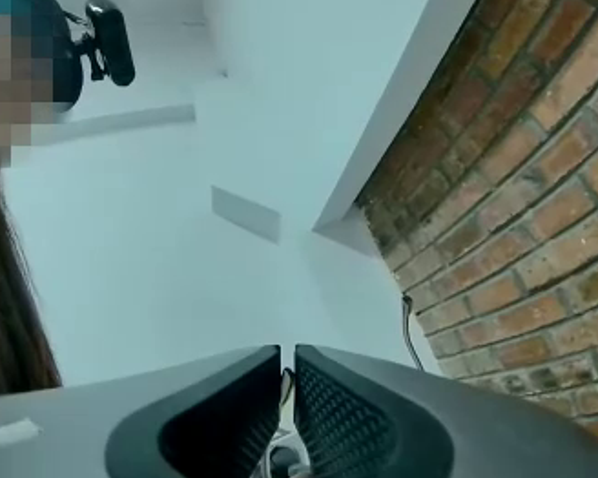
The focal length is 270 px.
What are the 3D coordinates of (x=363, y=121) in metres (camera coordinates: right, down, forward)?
(0.111, -0.199, 0.433)

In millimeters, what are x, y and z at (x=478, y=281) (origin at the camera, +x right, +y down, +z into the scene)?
(338, 86, 466)

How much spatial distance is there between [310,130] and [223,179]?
0.316 m

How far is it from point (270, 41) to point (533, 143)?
683 millimetres

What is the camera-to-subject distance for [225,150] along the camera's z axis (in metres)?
0.853

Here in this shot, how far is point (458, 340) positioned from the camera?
21.05 inches

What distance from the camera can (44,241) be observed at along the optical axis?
64.4cm

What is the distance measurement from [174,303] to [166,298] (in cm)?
2.4

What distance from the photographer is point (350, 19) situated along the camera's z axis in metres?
0.372

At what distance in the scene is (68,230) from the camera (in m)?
0.679

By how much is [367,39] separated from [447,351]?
2.144 ft

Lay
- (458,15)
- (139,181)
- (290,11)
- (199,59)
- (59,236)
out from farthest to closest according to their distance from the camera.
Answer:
1. (199,59)
2. (139,181)
3. (59,236)
4. (290,11)
5. (458,15)

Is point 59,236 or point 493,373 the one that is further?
point 59,236

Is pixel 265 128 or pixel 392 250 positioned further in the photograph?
pixel 265 128

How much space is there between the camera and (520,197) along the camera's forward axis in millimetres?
358

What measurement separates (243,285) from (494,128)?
65.6 centimetres

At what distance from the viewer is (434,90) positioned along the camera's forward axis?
0.445 metres

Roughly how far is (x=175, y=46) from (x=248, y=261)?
52.50 inches

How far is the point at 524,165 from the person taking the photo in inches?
13.37

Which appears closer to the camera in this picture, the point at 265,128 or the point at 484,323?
the point at 484,323

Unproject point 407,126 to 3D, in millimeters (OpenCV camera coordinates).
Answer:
(234, -237, 536)

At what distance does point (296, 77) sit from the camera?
1.909 ft

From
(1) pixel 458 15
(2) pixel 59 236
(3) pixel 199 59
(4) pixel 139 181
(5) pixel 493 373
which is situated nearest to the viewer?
(1) pixel 458 15
